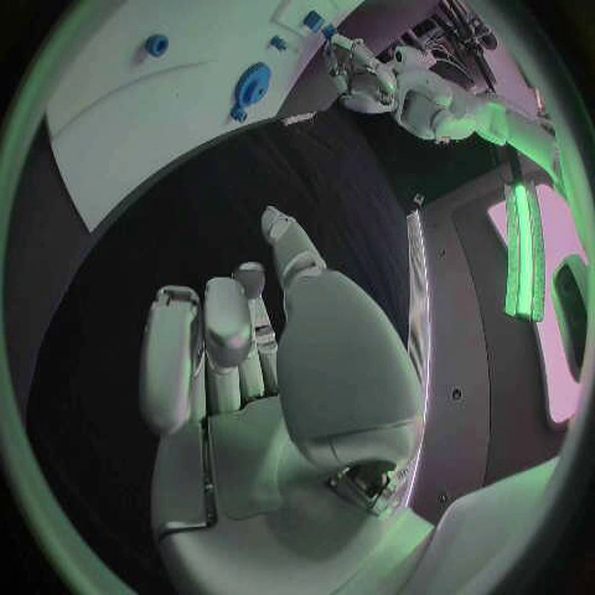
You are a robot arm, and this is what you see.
(1) depth from camera for the surface at [423, 263]
[feet] Use a full sentence.
Solution: The range from the camera to the surface at [423, 263] is 5.9 feet.
(2) Can you tell me whether the surface at [435, 346] or the surface at [427, 226] is closer to the camera? Use a full sentence.
Solution: The surface at [435, 346] and the surface at [427, 226] differ in depth, and the closer of them is the surface at [435, 346].
(3) So how far away from us is the surface at [378, 171] in this picture in feet? Tell me briefly.
Solution: The surface at [378, 171] sits 6.2 feet from the camera.
(4) Which is the closer of the two, the surface at [322, 176] or the surface at [280, 140]? Use a full sentence.
Solution: Of the surface at [322, 176] and the surface at [280, 140], the one in front from the camera's view is the surface at [280, 140].
(5) Please tell me the depth of the surface at [410, 175] as seen from the camera. [feet] Use a full sentence.
Solution: The surface at [410, 175] has a depth from the camera of 6.6 feet.
